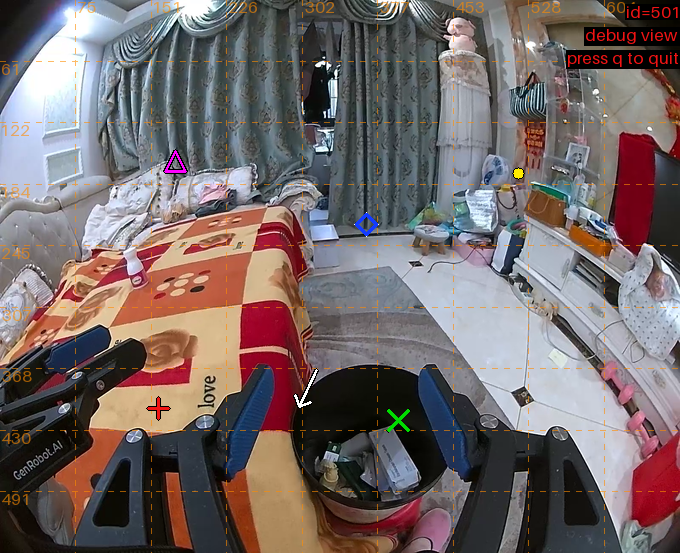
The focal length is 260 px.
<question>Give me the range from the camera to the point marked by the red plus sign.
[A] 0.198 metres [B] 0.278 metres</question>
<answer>B</answer>
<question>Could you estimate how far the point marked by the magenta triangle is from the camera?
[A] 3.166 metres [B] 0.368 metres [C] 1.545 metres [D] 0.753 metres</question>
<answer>C</answer>
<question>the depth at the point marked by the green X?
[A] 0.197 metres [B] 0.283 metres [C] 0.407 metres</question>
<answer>C</answer>
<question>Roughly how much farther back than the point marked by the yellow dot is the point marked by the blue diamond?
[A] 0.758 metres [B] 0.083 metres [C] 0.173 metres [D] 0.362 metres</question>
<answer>A</answer>
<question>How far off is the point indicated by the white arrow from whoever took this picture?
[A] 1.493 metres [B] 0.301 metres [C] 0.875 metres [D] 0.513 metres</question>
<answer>B</answer>
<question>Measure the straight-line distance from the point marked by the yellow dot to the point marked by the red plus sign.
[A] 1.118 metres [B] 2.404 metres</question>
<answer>B</answer>
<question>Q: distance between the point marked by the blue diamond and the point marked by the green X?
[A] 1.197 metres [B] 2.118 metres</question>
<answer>B</answer>
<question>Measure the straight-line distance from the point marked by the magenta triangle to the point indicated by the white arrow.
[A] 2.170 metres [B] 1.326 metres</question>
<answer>A</answer>
